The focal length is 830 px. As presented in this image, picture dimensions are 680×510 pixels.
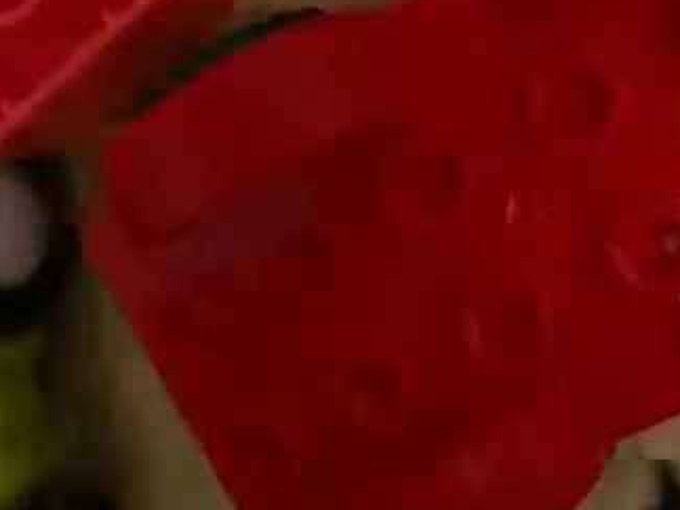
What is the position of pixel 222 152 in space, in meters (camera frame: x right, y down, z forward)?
(-0.012, -0.010, 0.082)

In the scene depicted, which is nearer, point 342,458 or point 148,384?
point 342,458

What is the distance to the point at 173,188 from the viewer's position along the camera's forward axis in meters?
0.085

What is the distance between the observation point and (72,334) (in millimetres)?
123

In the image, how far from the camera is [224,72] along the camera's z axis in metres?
0.080

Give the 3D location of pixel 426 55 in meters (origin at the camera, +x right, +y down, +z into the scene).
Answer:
(0.009, -0.020, 0.081)

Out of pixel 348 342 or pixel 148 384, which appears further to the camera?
pixel 148 384

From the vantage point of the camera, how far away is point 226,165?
0.082 m

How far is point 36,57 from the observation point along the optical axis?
95 millimetres

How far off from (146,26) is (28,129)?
19mm

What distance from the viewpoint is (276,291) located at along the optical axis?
90 millimetres

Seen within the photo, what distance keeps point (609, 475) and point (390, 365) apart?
42mm

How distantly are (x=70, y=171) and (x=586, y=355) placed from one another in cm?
7.3

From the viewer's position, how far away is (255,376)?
0.302 ft

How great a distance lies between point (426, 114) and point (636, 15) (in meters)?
0.022

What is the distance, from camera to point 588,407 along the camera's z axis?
8.3cm

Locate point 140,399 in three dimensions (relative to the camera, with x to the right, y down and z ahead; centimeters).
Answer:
(-3.0, 2.1, 12.3)

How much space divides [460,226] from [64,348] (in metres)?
0.070

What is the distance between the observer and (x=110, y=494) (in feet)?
0.421
